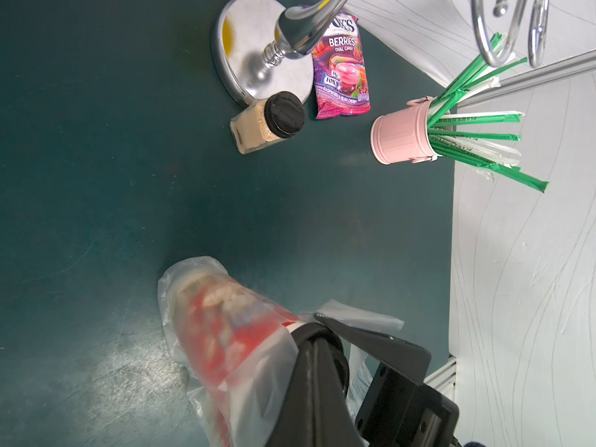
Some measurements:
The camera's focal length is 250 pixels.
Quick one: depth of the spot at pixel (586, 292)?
0.501m
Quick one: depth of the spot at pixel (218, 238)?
0.325m
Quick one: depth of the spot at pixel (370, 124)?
0.471m
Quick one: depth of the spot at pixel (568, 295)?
0.524m
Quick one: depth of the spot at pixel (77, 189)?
0.248m
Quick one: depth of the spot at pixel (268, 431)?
0.129m
